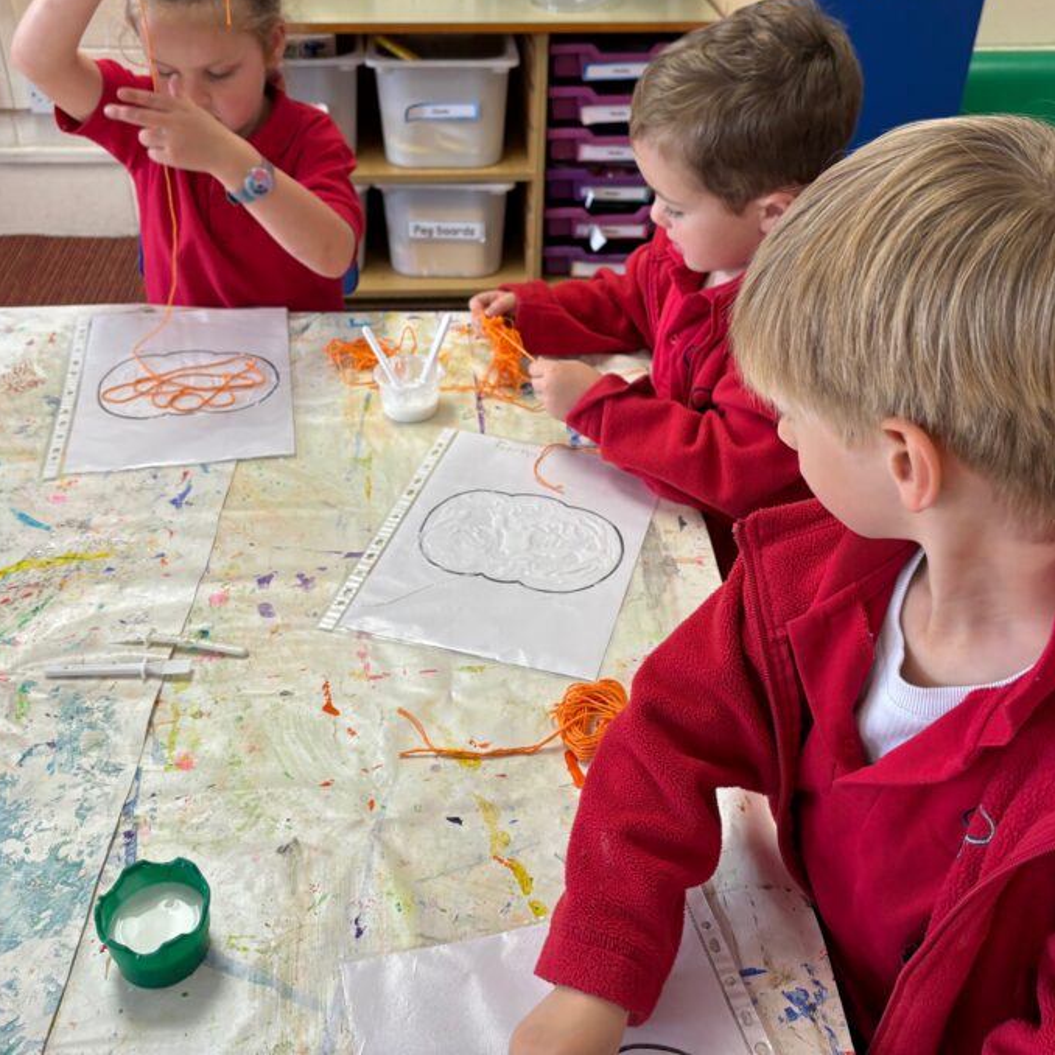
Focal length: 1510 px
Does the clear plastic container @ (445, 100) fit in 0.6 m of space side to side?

yes

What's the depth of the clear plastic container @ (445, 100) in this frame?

2.98 m

